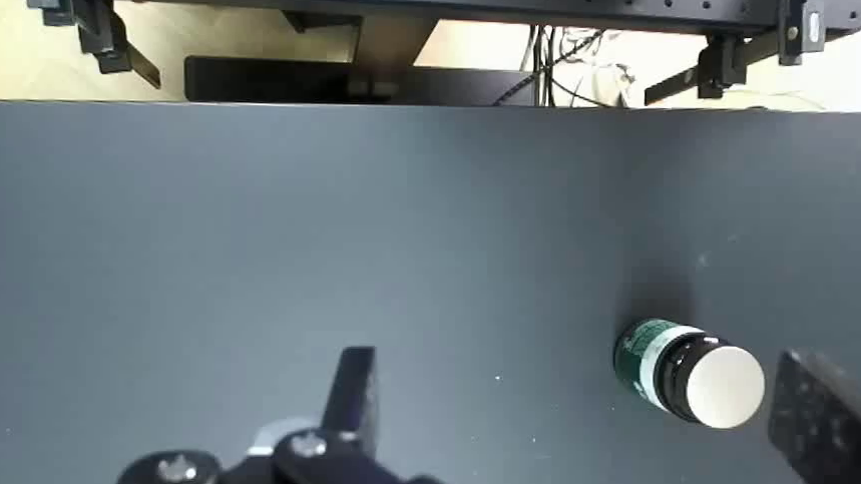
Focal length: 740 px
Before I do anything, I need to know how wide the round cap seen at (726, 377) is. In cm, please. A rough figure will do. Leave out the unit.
6
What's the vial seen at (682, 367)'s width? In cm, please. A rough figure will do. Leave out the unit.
6
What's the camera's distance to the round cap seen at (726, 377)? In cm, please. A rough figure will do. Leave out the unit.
49
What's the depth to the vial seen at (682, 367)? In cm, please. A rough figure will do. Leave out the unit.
50
